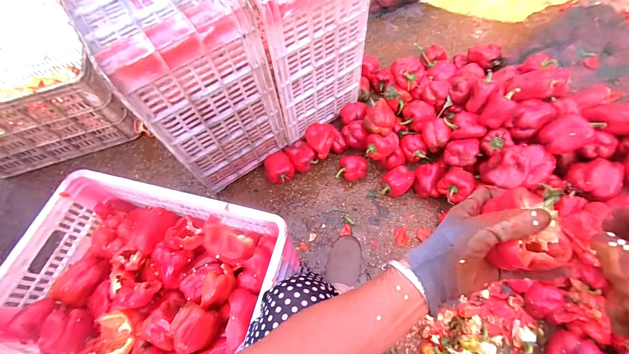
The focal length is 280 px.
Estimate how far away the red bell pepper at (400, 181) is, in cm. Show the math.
Edges: (381, 179), (415, 178)
Physical span ≈ 10.2 cm
Apparent span = √((415 - 381)² + (179 - 178)²) = 34 px
Depth = focal length · physical span / apparent span = 280 · 10.2 / 34 = 84.0 cm
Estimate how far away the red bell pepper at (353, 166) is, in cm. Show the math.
Edges: (336, 174), (366, 174)
Physical span ≈ 9.5 cm
Apparent span = 366 - 336 = 30 px
Depth = focal length · physical span / apparent span = 280 · 9.5 / 30 = 88.7 cm
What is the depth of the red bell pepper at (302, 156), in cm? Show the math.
Edges: (293, 143), (309, 170)
Physical span ≈ 10.3 cm
Apparent span = √((309 - 293)² + (170 - 143)²) = 31 px
Depth = focal length · physical span / apparent span = 280 · 10.3 / 31 = 93.0 cm
